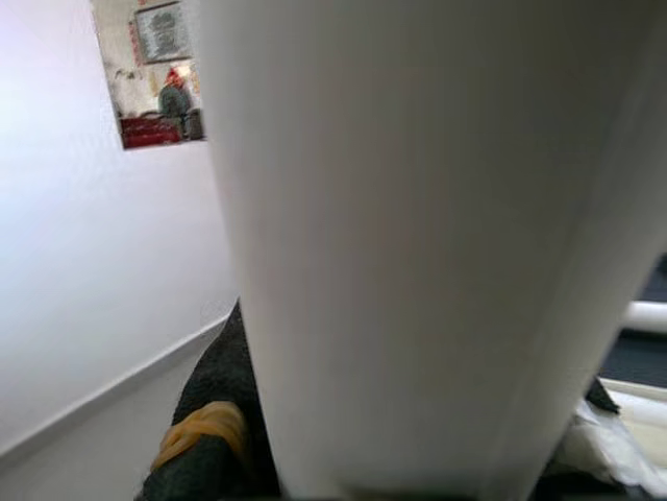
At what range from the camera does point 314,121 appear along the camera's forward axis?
0.135 feet

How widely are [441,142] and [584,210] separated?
0.047 feet

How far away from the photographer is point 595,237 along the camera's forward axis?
38mm

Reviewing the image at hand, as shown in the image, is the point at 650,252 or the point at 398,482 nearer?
the point at 650,252

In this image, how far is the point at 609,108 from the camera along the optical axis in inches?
1.39

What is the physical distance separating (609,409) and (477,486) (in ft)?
0.079

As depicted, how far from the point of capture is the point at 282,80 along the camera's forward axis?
41 millimetres

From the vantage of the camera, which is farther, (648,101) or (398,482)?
(398,482)

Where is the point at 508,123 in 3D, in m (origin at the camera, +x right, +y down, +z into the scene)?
(0.017, -0.012, 0.041)

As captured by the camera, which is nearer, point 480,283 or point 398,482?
point 480,283

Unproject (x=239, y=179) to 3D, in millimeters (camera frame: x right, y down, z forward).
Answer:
(-11, -7, 46)

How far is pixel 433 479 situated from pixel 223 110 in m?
0.060

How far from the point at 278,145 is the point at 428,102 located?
0.015 meters

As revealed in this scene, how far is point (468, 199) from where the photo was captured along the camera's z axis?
43 mm

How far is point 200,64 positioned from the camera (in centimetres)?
4.8

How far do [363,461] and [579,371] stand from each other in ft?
0.104

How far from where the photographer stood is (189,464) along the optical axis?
0.060 meters

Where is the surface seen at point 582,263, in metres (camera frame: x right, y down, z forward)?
(0.023, 0.002, 0.039)

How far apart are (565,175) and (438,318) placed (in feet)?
0.058

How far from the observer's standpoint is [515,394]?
4.8cm

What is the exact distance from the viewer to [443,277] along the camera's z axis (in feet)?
0.131
